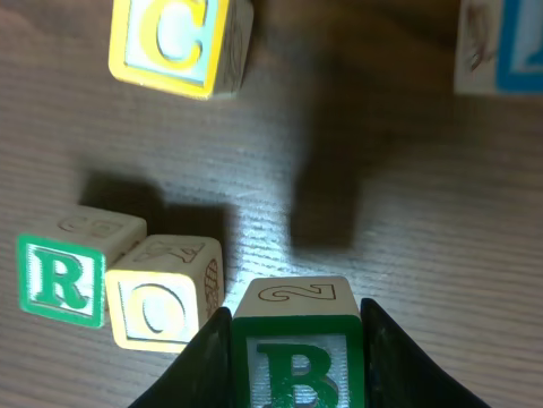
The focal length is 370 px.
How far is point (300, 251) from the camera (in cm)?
13.9
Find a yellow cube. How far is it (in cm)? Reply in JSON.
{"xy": [181, 39], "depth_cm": 9.4}
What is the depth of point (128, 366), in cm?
16.4
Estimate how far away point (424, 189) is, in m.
0.127
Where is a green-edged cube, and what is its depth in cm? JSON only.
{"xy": [296, 333], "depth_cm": 8.3}
